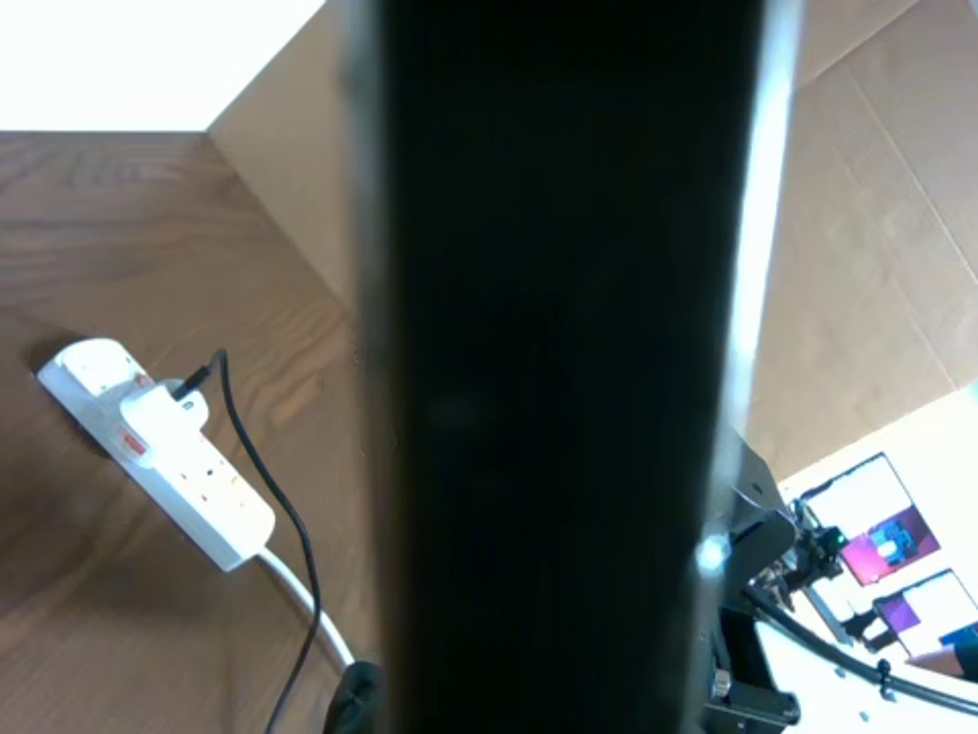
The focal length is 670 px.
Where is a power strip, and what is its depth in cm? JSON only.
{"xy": [145, 427], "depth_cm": 46.4}
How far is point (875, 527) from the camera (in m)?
2.587
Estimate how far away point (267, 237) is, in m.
0.837
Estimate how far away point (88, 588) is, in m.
0.423
